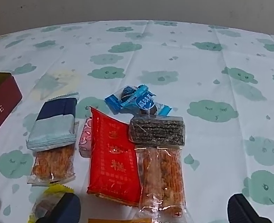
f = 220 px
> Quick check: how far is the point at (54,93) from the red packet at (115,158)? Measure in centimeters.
About 20.0 cm, straight-line.
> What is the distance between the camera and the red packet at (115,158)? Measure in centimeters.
Somewhere near 20.5 cm.
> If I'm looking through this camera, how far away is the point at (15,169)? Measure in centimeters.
The point at (15,169) sits about 23.7 cm away.
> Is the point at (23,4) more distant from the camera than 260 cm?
nope
